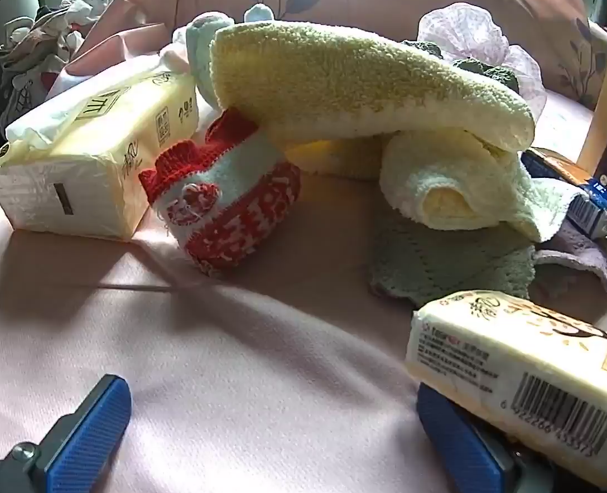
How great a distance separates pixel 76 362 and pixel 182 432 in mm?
52

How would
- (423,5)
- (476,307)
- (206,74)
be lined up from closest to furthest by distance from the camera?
1. (476,307)
2. (206,74)
3. (423,5)

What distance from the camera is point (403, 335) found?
119 mm

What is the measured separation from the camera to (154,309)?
0.408 feet

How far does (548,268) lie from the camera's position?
137mm

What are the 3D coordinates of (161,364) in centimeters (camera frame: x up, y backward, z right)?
(-4.1, -10.7, -5.0)

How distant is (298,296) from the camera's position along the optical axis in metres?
0.130

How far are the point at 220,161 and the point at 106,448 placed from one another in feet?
0.363

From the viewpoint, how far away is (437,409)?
0.087m

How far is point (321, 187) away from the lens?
18.4 cm

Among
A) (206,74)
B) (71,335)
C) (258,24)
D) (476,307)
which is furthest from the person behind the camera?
(206,74)

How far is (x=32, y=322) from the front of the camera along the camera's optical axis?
4.42 inches

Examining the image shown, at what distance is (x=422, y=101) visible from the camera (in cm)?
12.5

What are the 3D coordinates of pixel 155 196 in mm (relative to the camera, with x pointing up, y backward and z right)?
(20, -123, -57)

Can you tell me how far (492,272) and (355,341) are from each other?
0.214 feet

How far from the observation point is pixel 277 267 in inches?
5.52

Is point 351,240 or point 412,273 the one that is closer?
point 412,273

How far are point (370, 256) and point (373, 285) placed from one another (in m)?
0.015

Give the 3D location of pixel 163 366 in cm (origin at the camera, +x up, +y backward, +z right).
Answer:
(-4.1, -10.7, -4.9)

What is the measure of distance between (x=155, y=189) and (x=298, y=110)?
7.0 cm

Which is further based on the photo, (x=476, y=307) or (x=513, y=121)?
(x=513, y=121)

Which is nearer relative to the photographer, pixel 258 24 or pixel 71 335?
pixel 71 335

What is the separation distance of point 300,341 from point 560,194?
0.532ft
